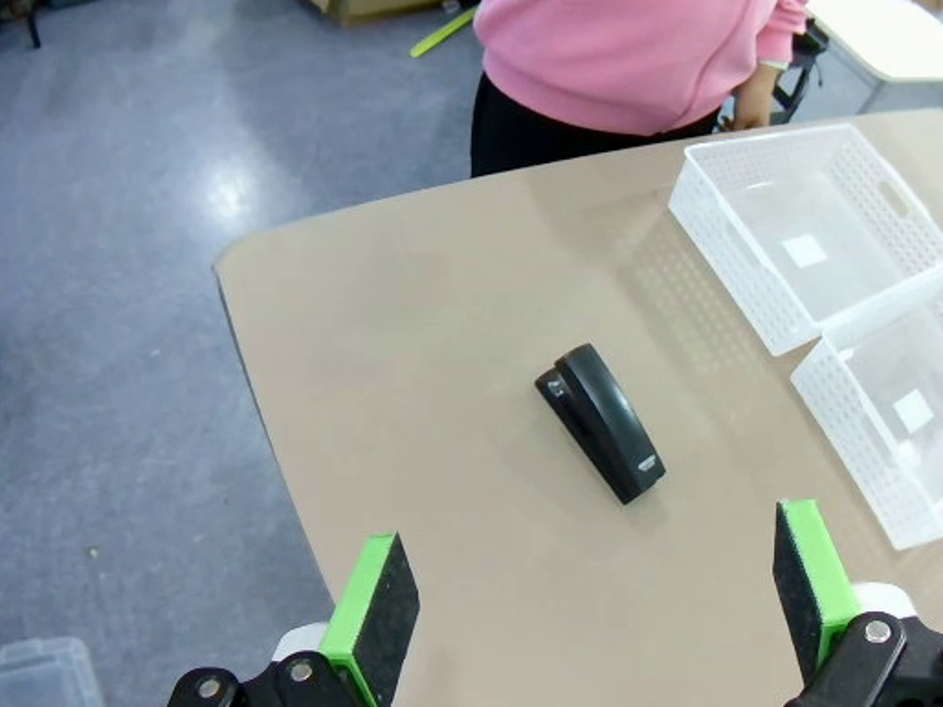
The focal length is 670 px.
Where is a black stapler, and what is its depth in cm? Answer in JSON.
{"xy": [599, 423], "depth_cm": 46.8}
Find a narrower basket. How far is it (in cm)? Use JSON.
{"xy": [720, 263], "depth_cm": 61.9}
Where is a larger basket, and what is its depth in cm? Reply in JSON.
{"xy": [852, 447], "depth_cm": 53.9}
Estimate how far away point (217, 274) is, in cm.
49.7
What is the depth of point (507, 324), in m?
0.54
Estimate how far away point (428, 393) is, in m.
0.49
